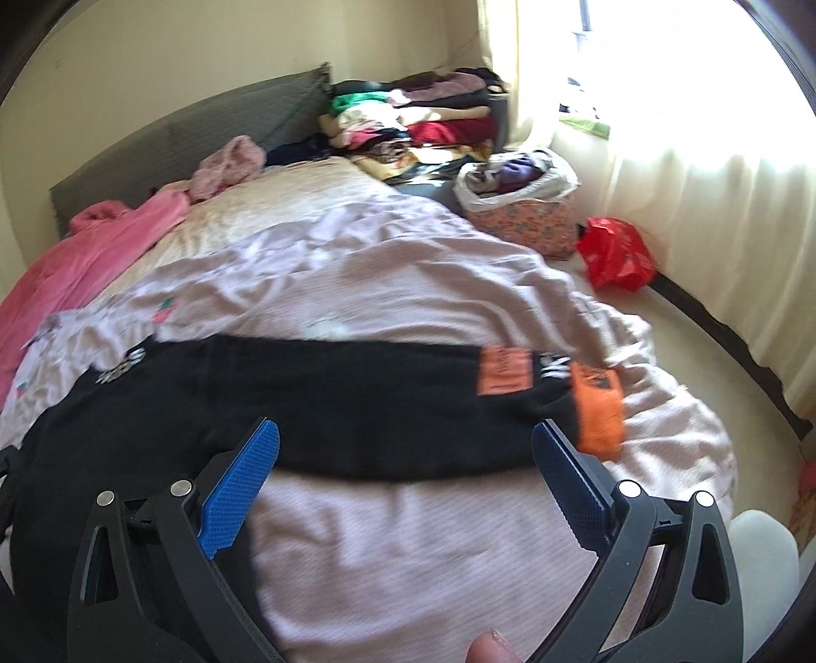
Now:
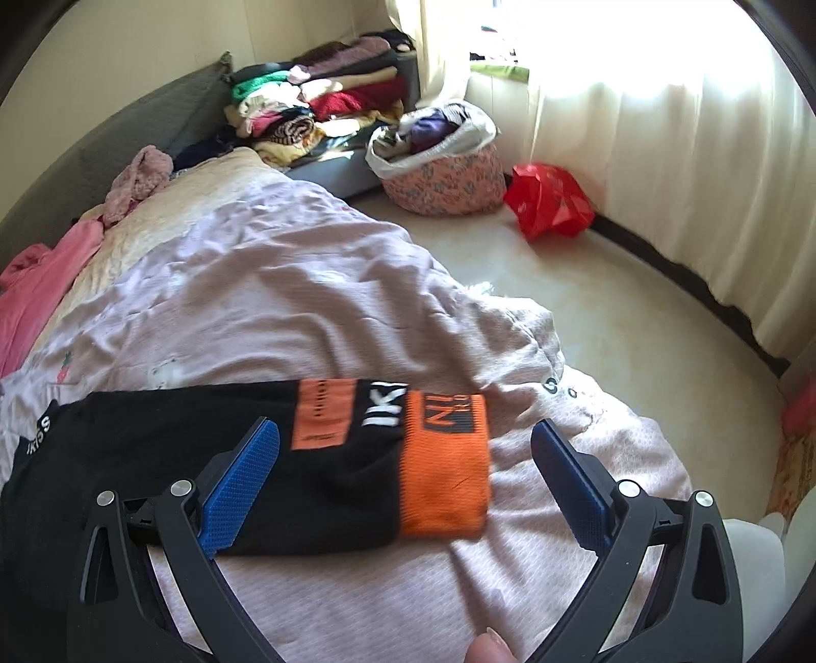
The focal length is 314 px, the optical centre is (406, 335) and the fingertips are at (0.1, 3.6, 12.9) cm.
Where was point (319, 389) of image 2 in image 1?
[498, 354]
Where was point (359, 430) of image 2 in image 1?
[539, 380]
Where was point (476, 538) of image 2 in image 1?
[616, 457]
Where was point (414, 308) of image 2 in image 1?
[565, 309]
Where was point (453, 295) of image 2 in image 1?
[590, 304]
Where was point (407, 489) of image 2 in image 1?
[580, 418]
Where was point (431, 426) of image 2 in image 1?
[586, 383]
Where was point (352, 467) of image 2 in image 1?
[539, 403]
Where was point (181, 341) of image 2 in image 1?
[341, 304]
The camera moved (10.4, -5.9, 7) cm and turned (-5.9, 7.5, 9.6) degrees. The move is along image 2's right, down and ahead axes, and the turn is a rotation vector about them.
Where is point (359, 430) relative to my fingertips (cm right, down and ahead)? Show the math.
Same point in image 1: (539, 380)
Lens distortion: too large to triangulate
Depth: about 17.2 cm
Right of the camera: about -2.6 cm
Down from the camera: about 5.4 cm
Offset = (right, down, depth) - fingertips = (-2.6, 5.4, 17.2) - (0.1, 3.6, 12.9) = (-2.7, 1.8, 4.3) cm
Between the fingers? no
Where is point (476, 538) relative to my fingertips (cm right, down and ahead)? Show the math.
Same point in image 1: (616, 457)
Lens distortion: large, but it mostly cancels out here
Without the rotation = (616, 457) rotated by (5.9, -7.5, -9.6) degrees = (569, 384)
Shift in y = 384 - 538 = -154 px
Pixels from centre = 384 - 335 = 49 px
Depth = (focal length * move down - pixels from centre * move ahead) / shift = (314 * (-5.9) - 49 * 7) / (-154) = (-1852.6 - 343) / (-154) = -2195.6 / (-154) = 14.3 cm
Right of the camera: about 3.8 cm
Down from the camera: about 11.2 cm
Offset = (right, down, depth) - fingertips = (3.8, 11.2, 14.3) - (0.1, 3.6, 12.9) = (3.7, 7.6, 1.4) cm
Between the fingers? no
